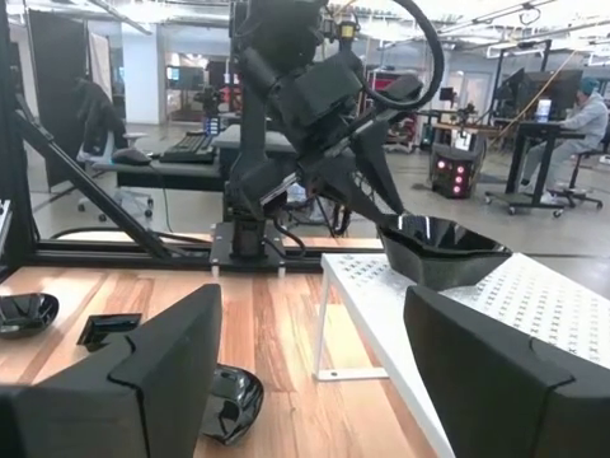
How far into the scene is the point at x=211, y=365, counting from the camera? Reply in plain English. The point at x=211, y=365 sits about 0.09 m away.
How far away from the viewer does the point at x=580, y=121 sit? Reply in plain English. Approximately 4.37 m.
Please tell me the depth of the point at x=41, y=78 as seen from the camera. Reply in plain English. I'd say 3.04 m.
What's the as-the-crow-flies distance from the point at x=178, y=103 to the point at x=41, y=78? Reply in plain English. I'd say 1.41 m.
